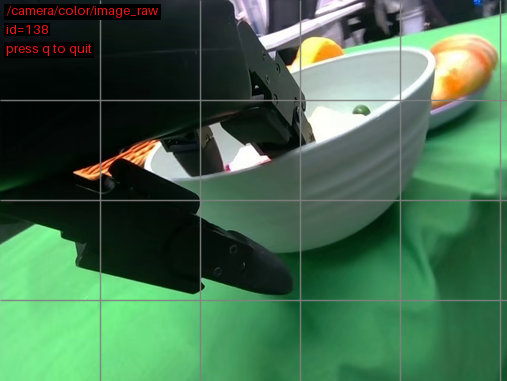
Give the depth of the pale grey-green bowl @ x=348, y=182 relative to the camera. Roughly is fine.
Around 15 cm.
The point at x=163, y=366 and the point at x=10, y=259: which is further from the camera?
The point at x=10, y=259.
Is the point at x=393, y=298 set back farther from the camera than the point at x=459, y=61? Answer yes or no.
No.
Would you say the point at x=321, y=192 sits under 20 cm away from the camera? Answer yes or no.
Yes.
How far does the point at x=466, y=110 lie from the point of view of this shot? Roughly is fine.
Around 29 cm.
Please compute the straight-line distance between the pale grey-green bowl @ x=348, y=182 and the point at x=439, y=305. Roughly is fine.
Around 8 cm.
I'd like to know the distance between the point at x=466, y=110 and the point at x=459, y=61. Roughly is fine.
Around 5 cm.
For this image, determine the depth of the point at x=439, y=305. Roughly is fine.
Around 16 cm.
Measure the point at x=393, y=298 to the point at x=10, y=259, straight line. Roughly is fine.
Around 48 cm.
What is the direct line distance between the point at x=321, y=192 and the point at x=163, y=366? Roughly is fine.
Around 14 cm.
